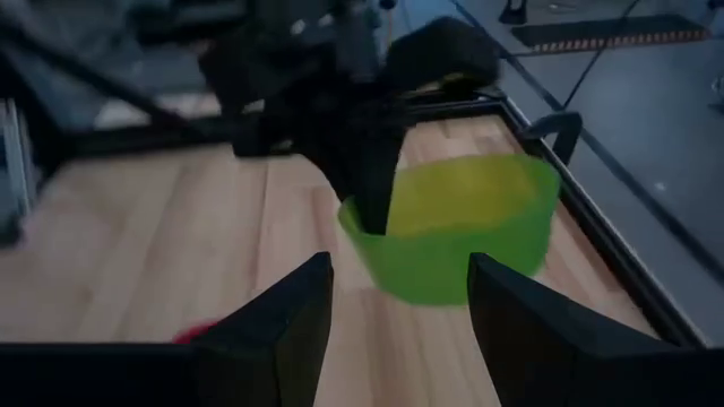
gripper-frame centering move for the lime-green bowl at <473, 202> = Right by 6.8 cm; down by 3.5 cm
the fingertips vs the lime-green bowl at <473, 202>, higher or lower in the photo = Lower
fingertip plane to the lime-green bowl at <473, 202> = 15.2 cm
